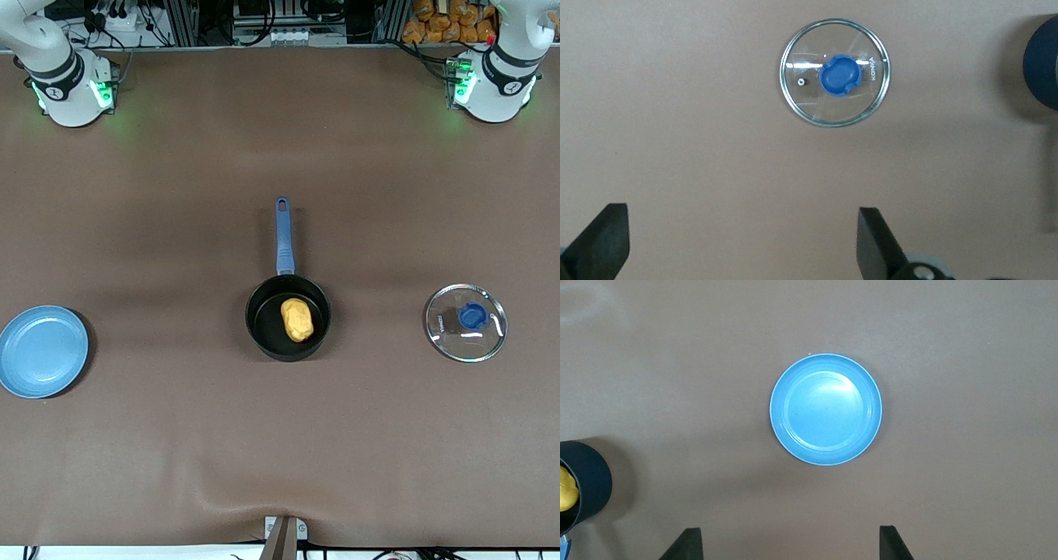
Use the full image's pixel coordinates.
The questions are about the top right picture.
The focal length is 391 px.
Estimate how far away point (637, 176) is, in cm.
63.9
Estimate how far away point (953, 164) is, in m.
0.623
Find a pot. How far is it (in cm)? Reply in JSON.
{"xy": [1043, 63], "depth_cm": 55.9}
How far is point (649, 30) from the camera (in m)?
0.620
